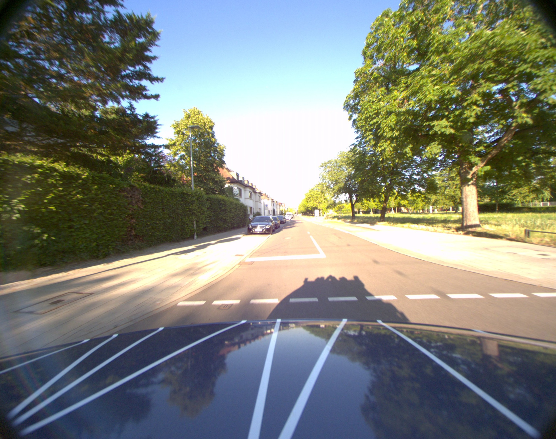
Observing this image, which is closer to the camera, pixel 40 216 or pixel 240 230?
pixel 40 216

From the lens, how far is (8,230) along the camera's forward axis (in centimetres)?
443

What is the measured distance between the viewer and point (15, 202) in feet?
14.3

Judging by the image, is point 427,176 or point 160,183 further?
point 427,176

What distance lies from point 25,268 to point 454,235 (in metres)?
15.7

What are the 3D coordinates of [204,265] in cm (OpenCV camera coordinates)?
(-258, 151, 679)

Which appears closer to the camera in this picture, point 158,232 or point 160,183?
point 158,232

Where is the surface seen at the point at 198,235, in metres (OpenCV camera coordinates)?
(-5.31, 0.93, 12.89)

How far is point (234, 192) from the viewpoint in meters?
31.6

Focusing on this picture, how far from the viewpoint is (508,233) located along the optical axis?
861cm

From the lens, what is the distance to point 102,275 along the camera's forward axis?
545cm

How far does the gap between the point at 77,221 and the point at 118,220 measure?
4.27 feet

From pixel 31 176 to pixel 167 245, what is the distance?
5.76 meters

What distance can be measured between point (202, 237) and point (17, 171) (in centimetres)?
928

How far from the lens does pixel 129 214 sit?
24.3 feet

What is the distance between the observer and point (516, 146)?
7982 mm

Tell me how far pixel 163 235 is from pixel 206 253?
2743mm

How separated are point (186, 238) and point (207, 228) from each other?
2.82 meters

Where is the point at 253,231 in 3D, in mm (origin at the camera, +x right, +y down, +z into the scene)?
(-1980, 717, 14771)

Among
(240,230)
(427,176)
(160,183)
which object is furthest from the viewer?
(240,230)

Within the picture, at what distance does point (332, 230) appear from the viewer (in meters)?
16.2

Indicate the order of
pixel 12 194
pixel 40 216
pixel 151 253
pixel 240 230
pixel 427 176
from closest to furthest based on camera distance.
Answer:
pixel 12 194, pixel 40 216, pixel 151 253, pixel 427 176, pixel 240 230

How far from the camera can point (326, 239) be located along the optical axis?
11479 mm
